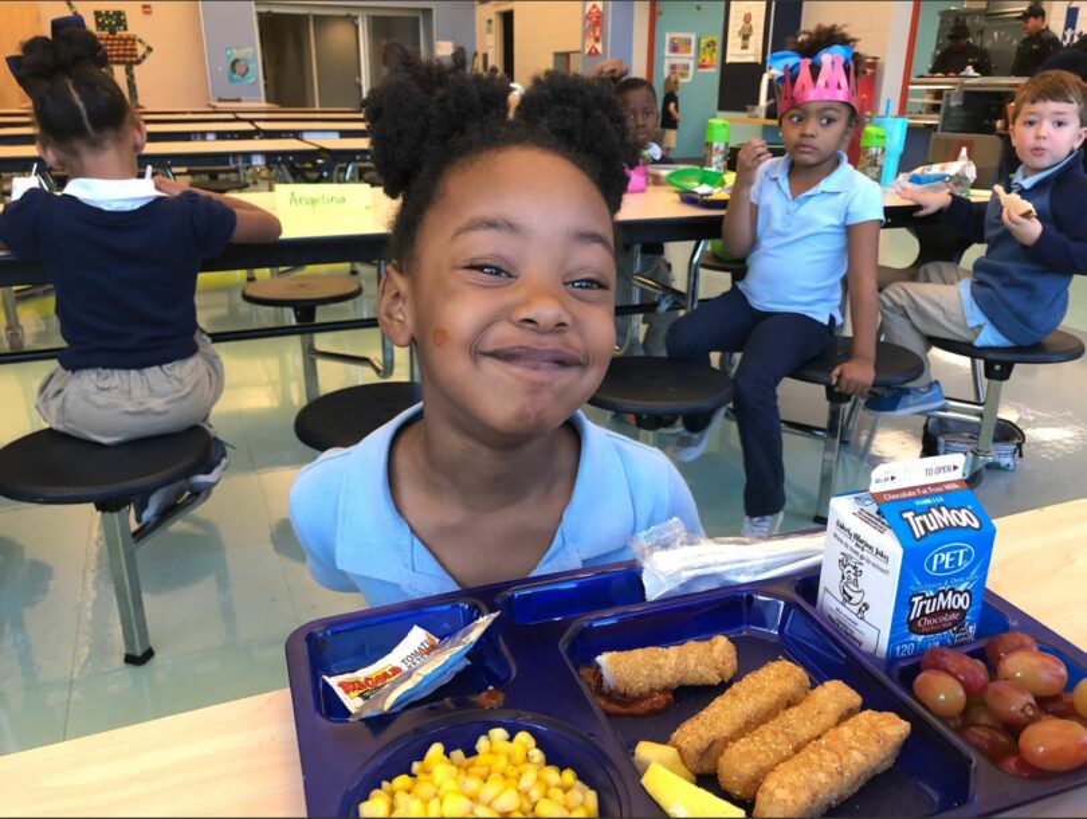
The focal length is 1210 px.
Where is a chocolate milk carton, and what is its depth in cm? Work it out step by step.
Location: (907, 559)
Edges: (878, 655), (940, 457)
Apparent span = √((940 − 878)² + (655 − 457)²) = 207 px
True span ≈ 10.7 cm
Depth = focal length × true span ÷ apparent span = 1210 × 10.7 ÷ 207 = 62.5 cm
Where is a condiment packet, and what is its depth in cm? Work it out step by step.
Location: (407, 670)
Edges: (344, 704), (497, 615)
Apparent span = √((497 − 344)² + (704 − 615)²) = 177 px
True span ≈ 8.6 cm
Depth = focal length × true span ÷ apparent span = 1210 × 8.6 ÷ 177 = 58.8 cm
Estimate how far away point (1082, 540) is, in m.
0.739
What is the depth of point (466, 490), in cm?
78.4
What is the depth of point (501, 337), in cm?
68.6
